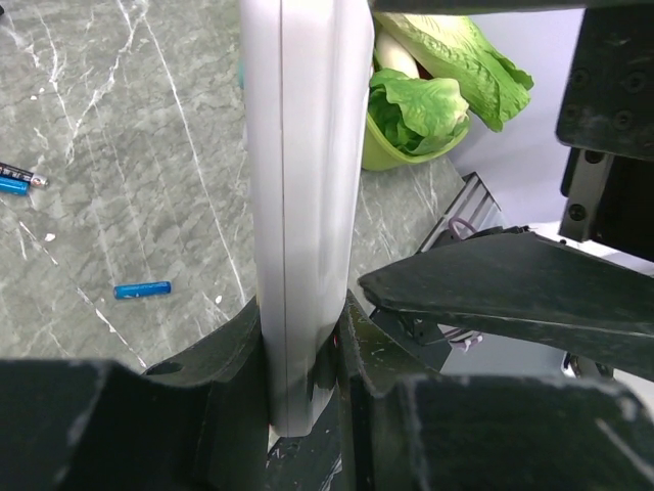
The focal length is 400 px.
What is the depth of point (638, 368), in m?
0.094
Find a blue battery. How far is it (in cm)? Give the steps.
Pixel: (161, 286)
Edge pixels: (115, 293), (170, 286)
Apparent size = √((170 - 115)² + (293 - 286)²) = 55 px
Physical size ≈ 4.3 cm
Distance from the camera = focal length · physical size / apparent size = 400 · 4.3 / 55 = 31.3 cm
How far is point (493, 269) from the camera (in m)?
0.108
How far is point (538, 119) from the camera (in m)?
0.649
